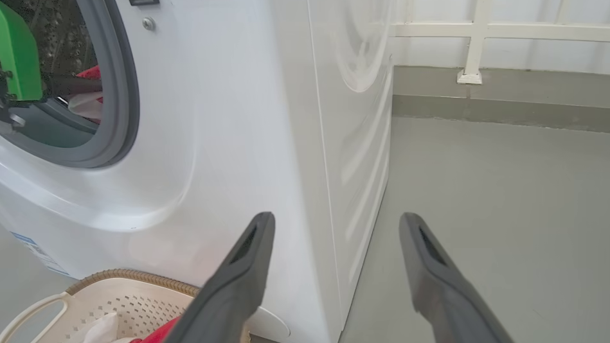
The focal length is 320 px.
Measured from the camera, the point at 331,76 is 0.272 m away.
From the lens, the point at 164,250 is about 0.383 m away.
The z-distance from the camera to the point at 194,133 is 0.256 m.
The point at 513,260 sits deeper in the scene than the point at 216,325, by 0.477 m.
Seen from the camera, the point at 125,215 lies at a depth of 0.396 m.
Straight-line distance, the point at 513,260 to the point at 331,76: 0.512 m.
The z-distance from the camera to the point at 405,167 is 0.815 m.
